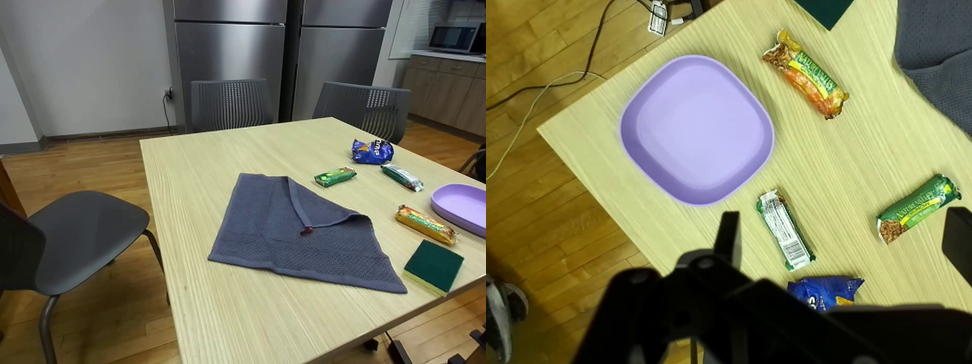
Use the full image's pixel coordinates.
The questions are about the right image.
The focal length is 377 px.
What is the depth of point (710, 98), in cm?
51.0
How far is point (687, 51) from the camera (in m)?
0.490
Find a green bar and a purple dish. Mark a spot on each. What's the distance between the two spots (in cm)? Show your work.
Green bar: pixel (918, 209), depth ≈ 55.4 cm
Purple dish: pixel (703, 128), depth ≈ 52.5 cm
Gap across the image ≈ 32.9 cm
Depth gap = 55.4 − 52.5 = 2.9 cm
Straight-line distance = √(gap across the image² + depth gap²) = √(32.9² + 2.9²) = 33.0 cm
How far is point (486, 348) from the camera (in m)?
1.556
